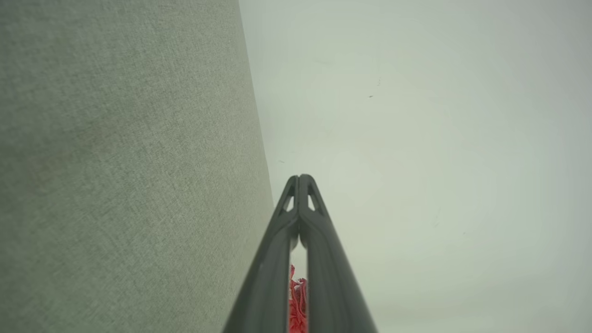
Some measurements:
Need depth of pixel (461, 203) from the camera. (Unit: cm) about 58.0cm
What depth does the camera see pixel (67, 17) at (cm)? about 11.3cm
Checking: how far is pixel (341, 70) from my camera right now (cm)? about 47.0cm
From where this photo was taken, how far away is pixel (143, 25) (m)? about 0.167m
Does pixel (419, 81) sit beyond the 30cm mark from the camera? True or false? true
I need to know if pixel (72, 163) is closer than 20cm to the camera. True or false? true
